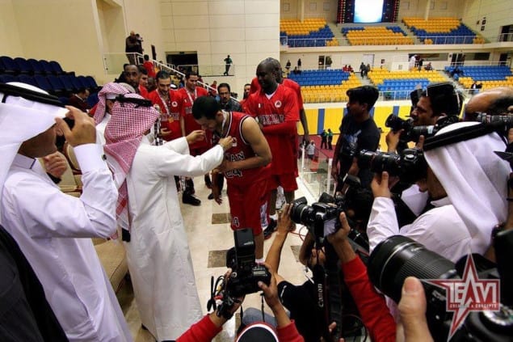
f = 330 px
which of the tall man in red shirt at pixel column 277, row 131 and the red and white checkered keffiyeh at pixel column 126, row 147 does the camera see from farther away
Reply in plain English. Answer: the tall man in red shirt
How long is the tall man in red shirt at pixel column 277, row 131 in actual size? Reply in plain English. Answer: 1.90 meters, roughly.
